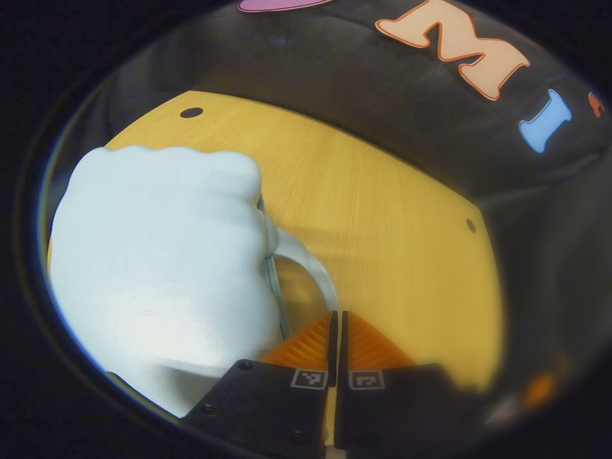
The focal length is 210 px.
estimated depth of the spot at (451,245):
0.409 metres
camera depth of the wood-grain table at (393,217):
0.388 metres
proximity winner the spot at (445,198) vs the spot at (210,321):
the spot at (210,321)
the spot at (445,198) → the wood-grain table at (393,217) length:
0.275 metres
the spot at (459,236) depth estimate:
0.441 metres
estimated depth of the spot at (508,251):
0.450 metres
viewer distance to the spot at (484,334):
0.304 metres
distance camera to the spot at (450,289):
0.342 metres
